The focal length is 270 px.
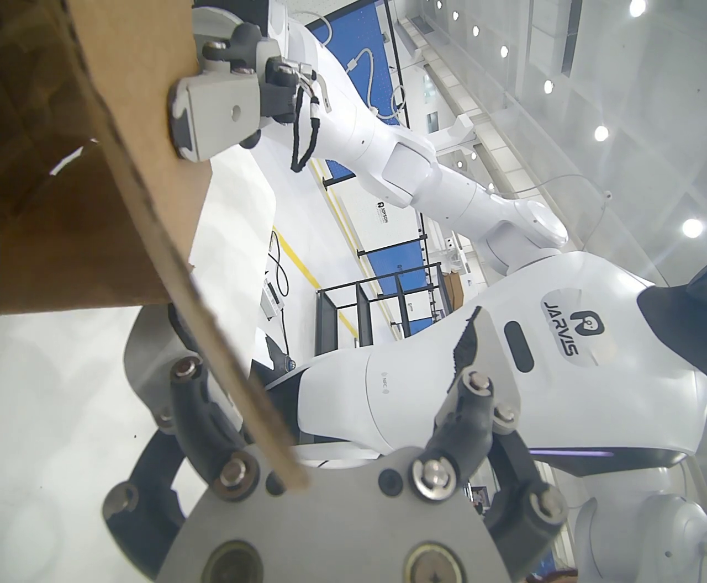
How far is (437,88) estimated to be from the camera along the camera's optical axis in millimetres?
4899

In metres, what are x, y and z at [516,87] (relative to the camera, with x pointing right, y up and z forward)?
(2.833, 3.318, 3.938)

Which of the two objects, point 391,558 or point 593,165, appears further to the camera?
point 593,165

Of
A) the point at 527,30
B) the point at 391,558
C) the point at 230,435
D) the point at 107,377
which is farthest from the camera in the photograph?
the point at 527,30

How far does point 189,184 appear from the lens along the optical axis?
0.088 metres

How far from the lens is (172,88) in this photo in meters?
0.069

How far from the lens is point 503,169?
446.4 cm

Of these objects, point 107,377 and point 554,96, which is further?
point 554,96

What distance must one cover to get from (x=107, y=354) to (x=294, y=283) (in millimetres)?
1807

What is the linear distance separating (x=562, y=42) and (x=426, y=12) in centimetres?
332.0

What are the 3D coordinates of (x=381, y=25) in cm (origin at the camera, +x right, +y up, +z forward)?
(37.2, 232.1, 212.1)

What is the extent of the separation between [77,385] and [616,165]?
4.740 m

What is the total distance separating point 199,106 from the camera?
0.075 metres

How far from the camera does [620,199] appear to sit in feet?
9.662

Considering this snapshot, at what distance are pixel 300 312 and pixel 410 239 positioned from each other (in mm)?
2467

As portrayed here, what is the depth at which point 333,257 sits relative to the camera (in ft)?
10.102

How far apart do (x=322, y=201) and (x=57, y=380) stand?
10.505 feet

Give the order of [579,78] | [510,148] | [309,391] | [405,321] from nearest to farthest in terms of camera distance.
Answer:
[309,391], [405,321], [579,78], [510,148]

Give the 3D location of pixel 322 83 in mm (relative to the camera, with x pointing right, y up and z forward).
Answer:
(-13, 174, 210)

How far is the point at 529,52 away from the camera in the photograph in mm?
3508

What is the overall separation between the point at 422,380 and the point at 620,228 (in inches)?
169.96

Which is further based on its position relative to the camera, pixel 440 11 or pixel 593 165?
pixel 440 11

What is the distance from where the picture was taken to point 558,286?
0.334 meters
